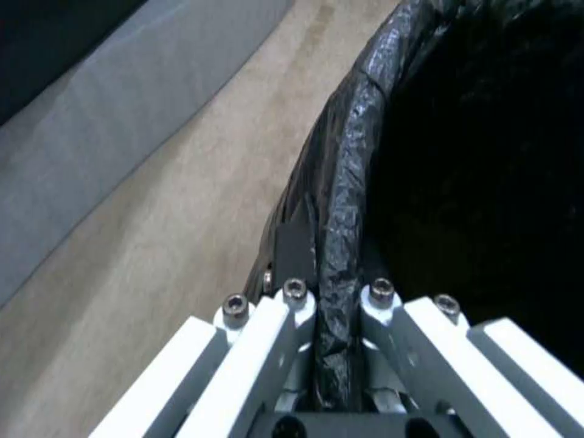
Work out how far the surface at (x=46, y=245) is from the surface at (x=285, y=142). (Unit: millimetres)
417 mm.
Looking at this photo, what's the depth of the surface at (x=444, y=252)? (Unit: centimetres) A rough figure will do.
23 cm.
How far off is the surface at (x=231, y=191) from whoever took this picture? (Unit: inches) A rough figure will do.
21 in.
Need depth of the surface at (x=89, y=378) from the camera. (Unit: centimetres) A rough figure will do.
38 cm.
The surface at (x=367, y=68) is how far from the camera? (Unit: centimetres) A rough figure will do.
12 cm.
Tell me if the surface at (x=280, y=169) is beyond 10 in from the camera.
Yes.
